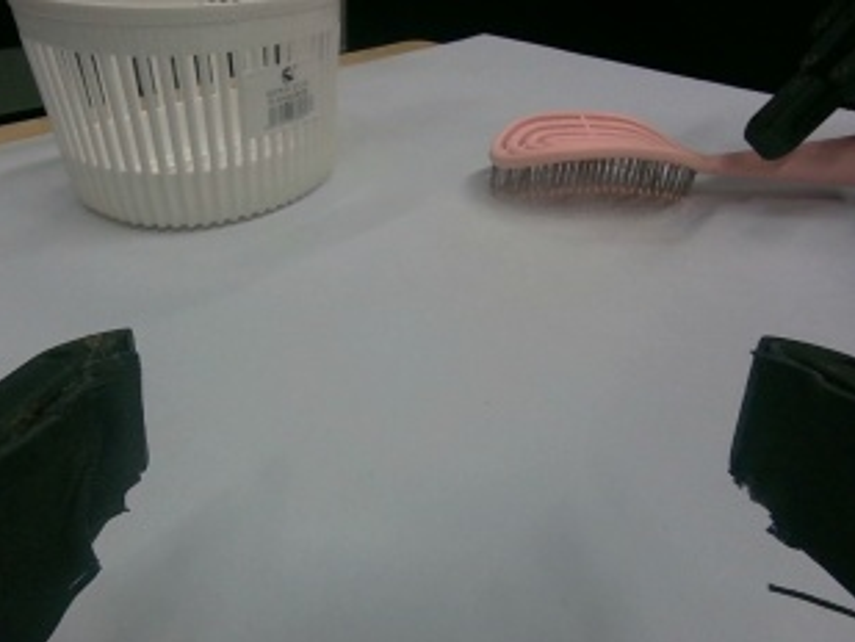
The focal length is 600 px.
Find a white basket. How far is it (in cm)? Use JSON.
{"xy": [189, 84], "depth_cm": 25.6}
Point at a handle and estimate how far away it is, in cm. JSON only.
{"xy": [839, 159], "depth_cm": 34.7}
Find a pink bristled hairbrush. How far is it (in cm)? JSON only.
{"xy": [565, 156], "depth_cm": 32.9}
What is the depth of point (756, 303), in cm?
26.9
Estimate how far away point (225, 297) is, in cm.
25.6
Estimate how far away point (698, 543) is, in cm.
16.9
